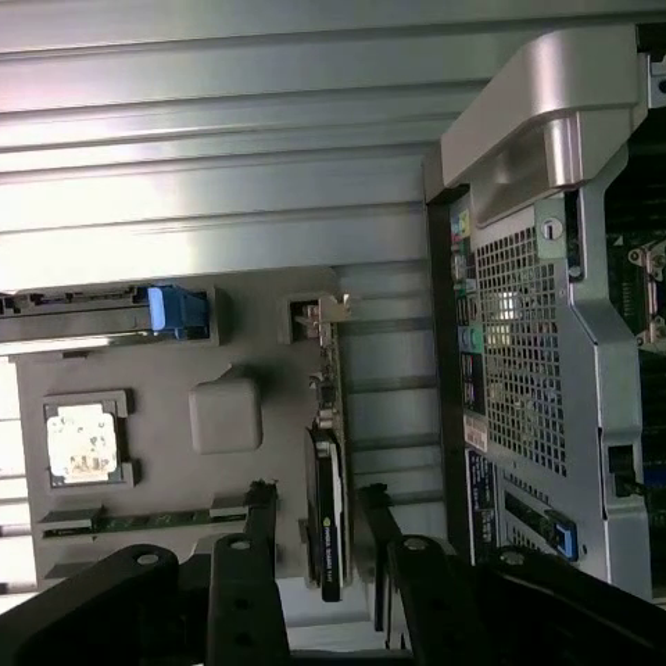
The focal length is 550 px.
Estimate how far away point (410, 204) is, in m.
0.37
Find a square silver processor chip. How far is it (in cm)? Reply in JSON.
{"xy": [82, 440], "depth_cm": 34.9}
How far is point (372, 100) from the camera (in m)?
0.37
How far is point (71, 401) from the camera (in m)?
0.35
